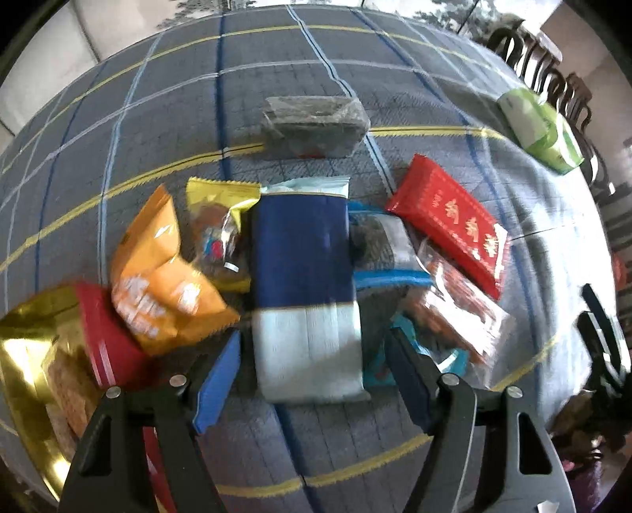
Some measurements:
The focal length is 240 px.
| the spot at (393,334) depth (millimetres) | 99 |
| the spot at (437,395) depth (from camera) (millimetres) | 65 |
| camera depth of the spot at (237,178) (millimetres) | 139 |
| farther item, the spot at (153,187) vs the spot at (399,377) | spot at (153,187) |
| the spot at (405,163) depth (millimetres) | 156 |
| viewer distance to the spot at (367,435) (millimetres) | 117 |
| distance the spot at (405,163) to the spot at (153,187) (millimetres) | 177 |
